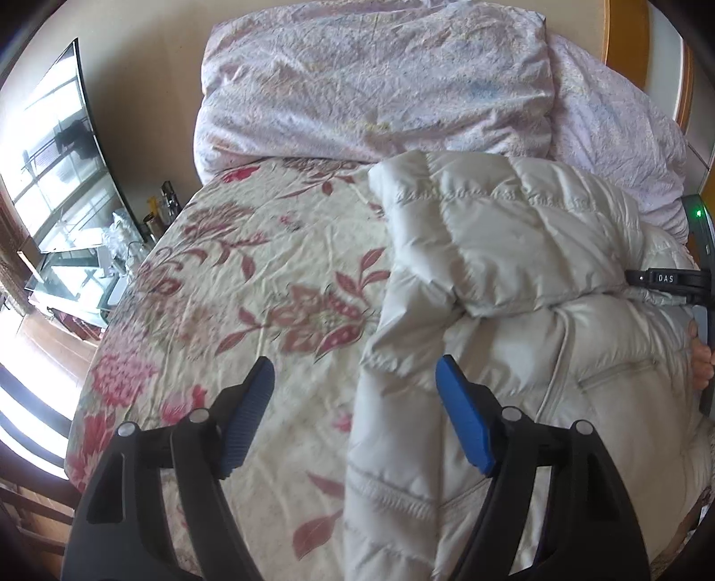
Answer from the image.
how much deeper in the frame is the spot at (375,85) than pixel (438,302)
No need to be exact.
about 0.15m
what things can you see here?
a bed with a floral cover, pillows, a puffy jacket, a screen, gripper fingers and part of a hand
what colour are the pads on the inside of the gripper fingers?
they're blue.
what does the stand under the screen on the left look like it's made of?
mostly glass
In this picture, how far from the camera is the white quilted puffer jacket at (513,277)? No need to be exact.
about 0.18m
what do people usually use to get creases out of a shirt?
an iron
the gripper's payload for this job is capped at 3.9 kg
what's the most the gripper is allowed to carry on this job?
it can carry up to 3.9 kg.
